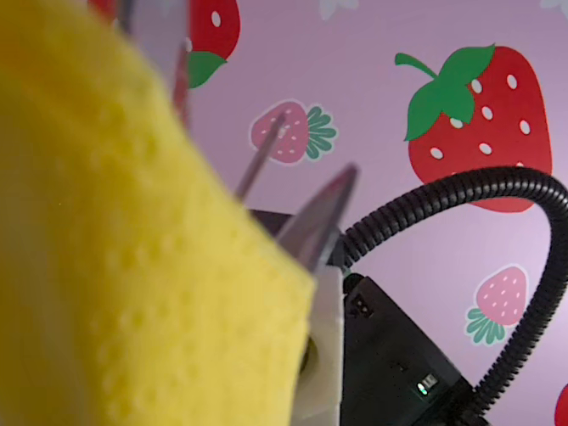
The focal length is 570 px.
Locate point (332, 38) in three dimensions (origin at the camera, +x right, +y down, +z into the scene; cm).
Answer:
(4.9, -17.5, 65.3)

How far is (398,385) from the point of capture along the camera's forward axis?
0.224 meters

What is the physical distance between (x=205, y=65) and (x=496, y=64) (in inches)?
12.68

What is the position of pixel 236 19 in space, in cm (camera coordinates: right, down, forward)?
(-5.6, -19.4, 64.5)

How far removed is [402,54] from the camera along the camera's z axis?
25.92 inches

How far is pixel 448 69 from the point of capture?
2.173ft

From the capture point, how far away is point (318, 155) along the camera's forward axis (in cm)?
66.0

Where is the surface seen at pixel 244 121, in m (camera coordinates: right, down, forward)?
(-0.049, -0.092, 0.652)

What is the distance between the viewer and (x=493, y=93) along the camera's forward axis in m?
0.668

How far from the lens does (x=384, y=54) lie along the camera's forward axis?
657 mm

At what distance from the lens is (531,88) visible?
2.202ft

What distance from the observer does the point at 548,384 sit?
706 millimetres

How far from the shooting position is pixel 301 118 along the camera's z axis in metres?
0.656

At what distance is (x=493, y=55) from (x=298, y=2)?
0.729 ft
